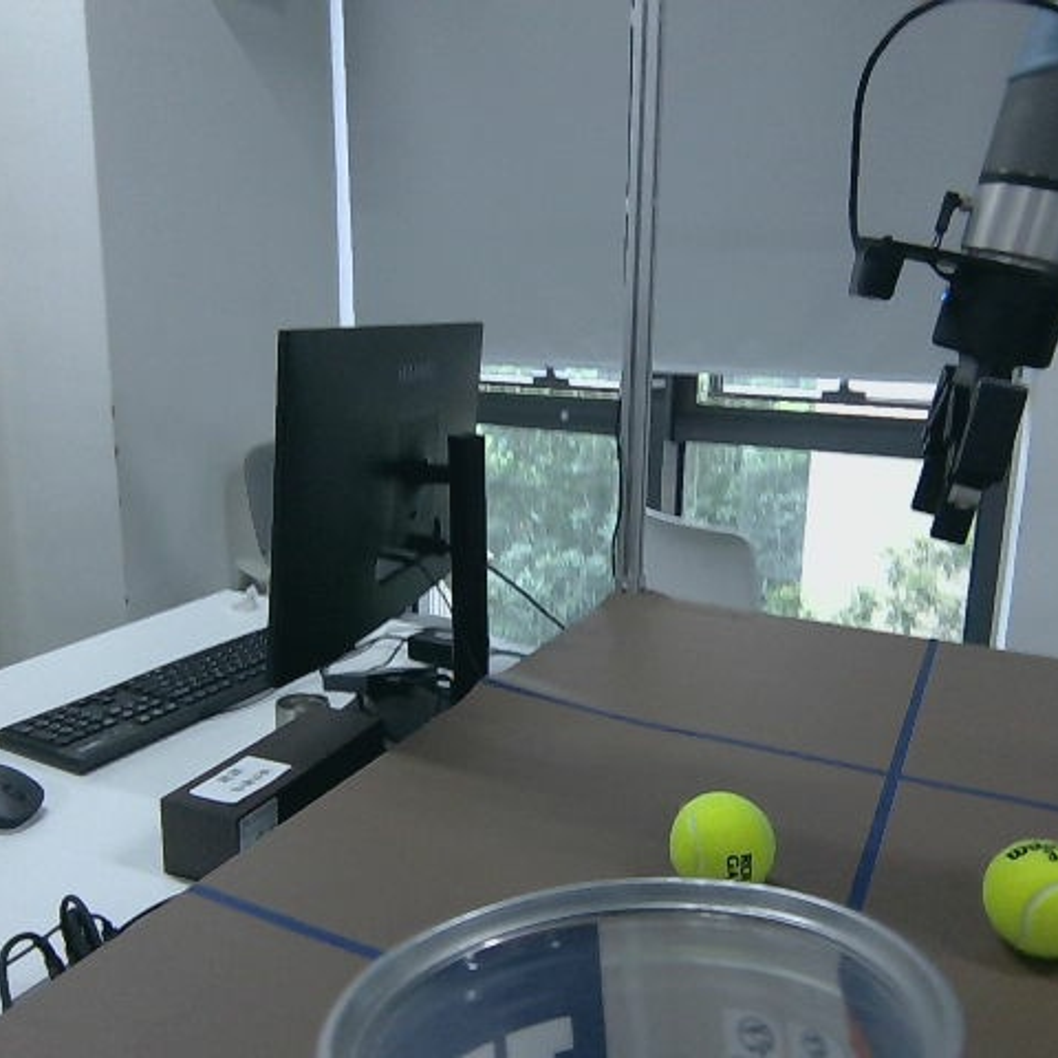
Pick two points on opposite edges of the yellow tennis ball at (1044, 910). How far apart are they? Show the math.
Real span ≈ 6.7 cm
Endpoints: (1044, 840), (1044, 957)
Span in the image = 957 − 840 = 117 px
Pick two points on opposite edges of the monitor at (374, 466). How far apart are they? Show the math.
Real span ≈ 31.4 cm
Endpoints: (373, 327), (377, 627)
Span in the image = √((377 − 373)² + (627 − 327)²) = 300 px
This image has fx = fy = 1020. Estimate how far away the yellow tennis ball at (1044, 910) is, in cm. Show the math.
Distance = focal length × real span ÷ span in the image = 1020 × 6.7 ÷ 117 = 58.4 cm
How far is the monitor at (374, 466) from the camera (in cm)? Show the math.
Distance = focal length × real span ÷ span in the image = 1020 × 31.4 ÷ 300 = 106.8 cm
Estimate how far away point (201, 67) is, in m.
2.203
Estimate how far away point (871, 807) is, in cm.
80.6
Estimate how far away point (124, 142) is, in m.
2.042
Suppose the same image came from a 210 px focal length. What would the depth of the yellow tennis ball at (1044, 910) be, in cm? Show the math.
Distance = focal length × real span ÷ span in the image = 210 × 6.7 ÷ 117 = 12.0 cm
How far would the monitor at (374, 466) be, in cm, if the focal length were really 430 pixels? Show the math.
Distance = focal length × real span ÷ span in the image = 430 × 31.4 ÷ 300 = 45.0 cm
